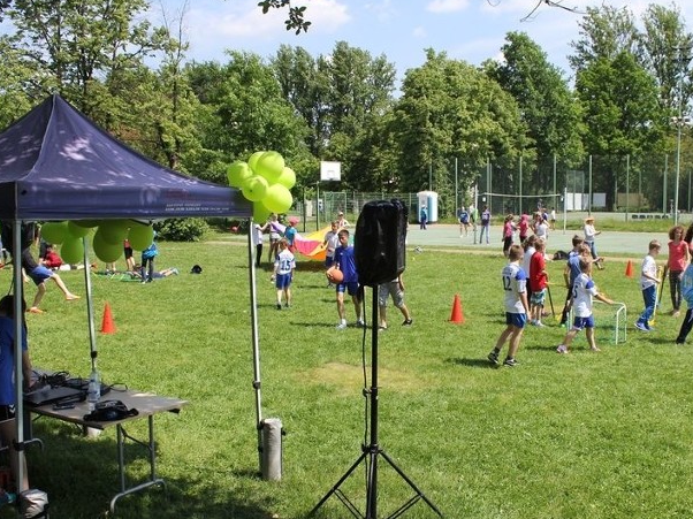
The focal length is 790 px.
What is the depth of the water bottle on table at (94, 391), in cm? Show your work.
Edge pixels: (95, 367), (91, 410)
Physical size ~ 33.9 cm
Size in the image = sqrt((95 - 91)**2 + (410 - 367)**2) = 43 px
Distance from the camera = focal length * physical size / size in the image = 790 * 33.9 / 43 = 622.8 cm
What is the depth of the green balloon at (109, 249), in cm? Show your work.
Edge pixels: (93, 248), (123, 248)
Physical size ~ 29.9 cm
Size in the image = 123 - 93 = 30 px
Distance from the camera = focal length * physical size / size in the image = 790 * 29.9 / 30 = 787.4 cm
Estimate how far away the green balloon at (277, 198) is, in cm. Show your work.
Edge pixels: (262, 200), (293, 200)
Physical size ~ 25.2 cm
Size in the image = 293 - 262 = 31 px
Distance from the camera = focal length * physical size / size in the image = 790 * 25.2 / 31 = 642.2 cm
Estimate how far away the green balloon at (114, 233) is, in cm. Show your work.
Edge pixels: (96, 231), (128, 231)
Physical size ~ 29.8 cm
Size in the image = 128 - 96 = 32 px
Distance from the camera = focal length * physical size / size in the image = 790 * 29.8 / 32 = 735.7 cm
